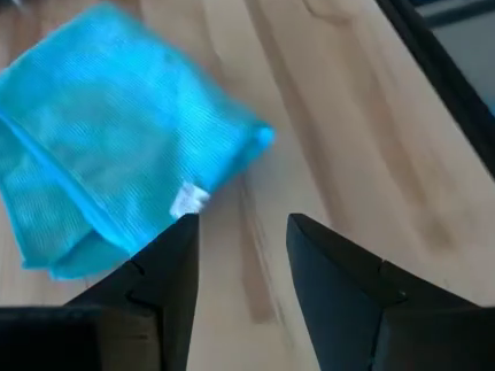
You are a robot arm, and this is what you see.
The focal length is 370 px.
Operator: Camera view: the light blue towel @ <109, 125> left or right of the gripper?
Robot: left
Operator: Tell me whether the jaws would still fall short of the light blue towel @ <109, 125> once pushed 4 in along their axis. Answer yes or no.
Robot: yes
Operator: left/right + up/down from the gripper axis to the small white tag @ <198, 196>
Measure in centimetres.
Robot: left by 2.0 cm, down by 2.9 cm
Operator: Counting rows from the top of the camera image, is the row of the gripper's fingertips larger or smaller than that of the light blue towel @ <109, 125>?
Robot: larger
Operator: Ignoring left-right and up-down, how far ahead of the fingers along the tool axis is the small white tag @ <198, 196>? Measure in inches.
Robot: 3.5 in
